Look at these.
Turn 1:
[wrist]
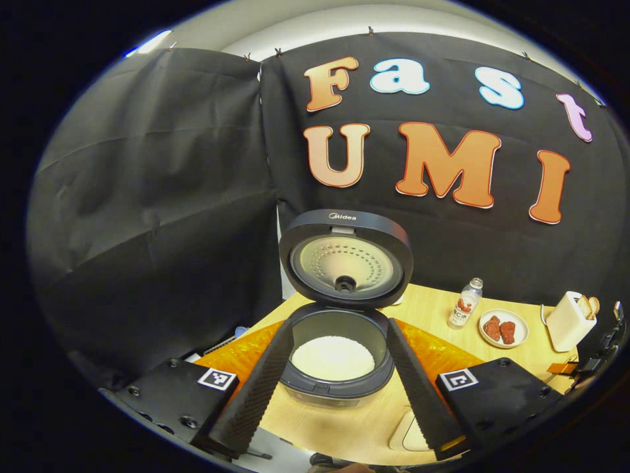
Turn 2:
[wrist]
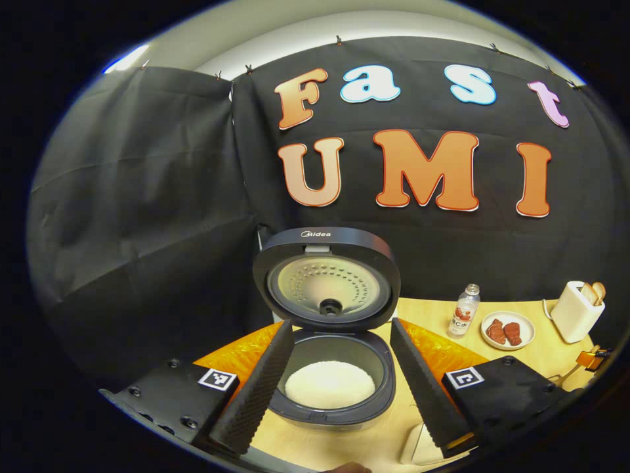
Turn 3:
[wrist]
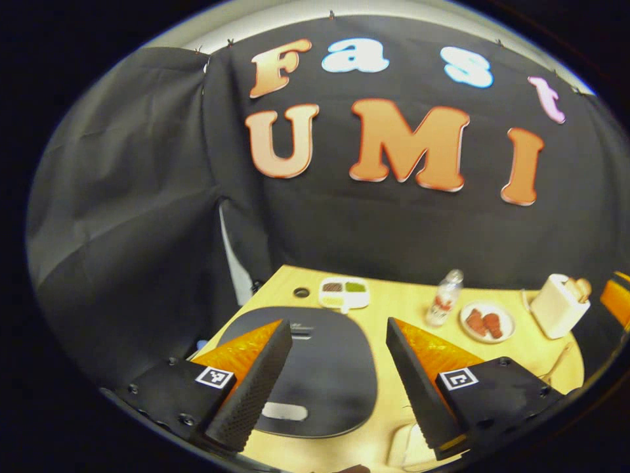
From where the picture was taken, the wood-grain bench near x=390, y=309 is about 574 mm away.
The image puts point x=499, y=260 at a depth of 498 mm.
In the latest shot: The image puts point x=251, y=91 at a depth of 668 mm.
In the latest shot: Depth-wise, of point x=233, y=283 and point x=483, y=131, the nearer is point x=483, y=131.
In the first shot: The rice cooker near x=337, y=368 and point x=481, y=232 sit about 655 mm from each other.
